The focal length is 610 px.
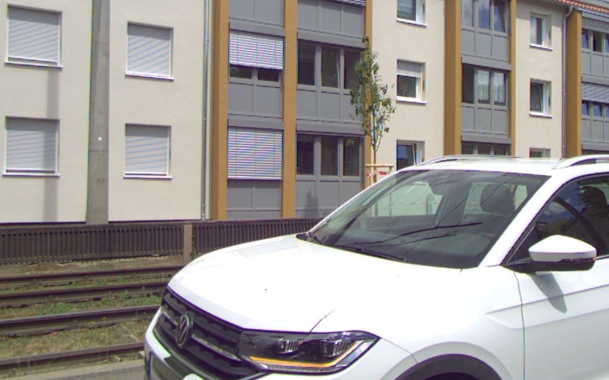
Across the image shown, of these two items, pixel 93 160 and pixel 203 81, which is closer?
pixel 93 160

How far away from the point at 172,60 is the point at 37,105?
3.81 m

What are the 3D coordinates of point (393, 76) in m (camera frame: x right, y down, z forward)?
(3.13, -3.84, 21.34)

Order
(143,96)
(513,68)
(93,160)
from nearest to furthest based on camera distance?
1. (93,160)
2. (143,96)
3. (513,68)

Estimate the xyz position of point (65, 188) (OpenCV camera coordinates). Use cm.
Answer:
(-610, -3, 1531)

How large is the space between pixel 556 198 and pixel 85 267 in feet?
25.5

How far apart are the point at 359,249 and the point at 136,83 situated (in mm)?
14285

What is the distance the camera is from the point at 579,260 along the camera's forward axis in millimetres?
2698

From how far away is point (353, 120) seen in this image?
63.8ft

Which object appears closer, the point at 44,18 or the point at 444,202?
the point at 444,202

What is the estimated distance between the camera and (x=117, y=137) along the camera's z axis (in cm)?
1599

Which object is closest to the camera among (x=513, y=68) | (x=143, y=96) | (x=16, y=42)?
(x=16, y=42)

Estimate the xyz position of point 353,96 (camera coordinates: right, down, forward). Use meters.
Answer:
(1.34, -2.47, 16.75)

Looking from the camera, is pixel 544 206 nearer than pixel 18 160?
Yes

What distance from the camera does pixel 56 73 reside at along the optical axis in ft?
49.7

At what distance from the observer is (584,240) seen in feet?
8.89

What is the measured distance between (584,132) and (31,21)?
2137 centimetres

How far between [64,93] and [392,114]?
10693 mm

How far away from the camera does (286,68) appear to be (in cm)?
1808

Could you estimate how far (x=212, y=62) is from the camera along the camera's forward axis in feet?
55.8

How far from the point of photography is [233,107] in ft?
56.9

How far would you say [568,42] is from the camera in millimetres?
25148

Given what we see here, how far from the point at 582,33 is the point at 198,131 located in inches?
691
